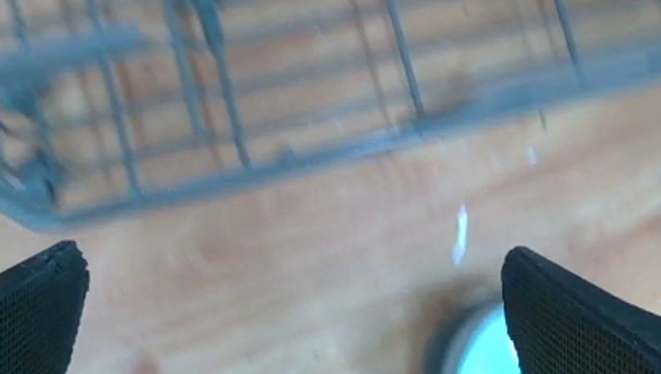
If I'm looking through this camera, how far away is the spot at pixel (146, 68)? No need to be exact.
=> about 16 inches
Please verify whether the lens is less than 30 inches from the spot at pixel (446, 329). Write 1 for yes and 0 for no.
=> 1
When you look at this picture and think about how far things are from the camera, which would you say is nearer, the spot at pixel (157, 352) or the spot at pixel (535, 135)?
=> the spot at pixel (157, 352)
